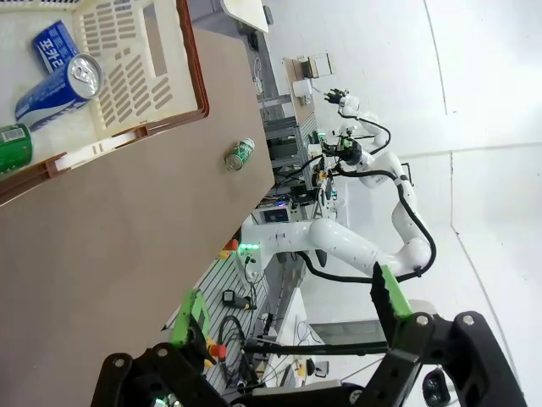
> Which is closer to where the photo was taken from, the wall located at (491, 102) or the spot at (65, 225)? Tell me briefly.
Looks like the spot at (65, 225).
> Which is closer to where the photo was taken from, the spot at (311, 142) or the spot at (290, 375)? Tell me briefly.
Looks like the spot at (290, 375).
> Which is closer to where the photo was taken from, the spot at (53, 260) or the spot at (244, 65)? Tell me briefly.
Looks like the spot at (53, 260).
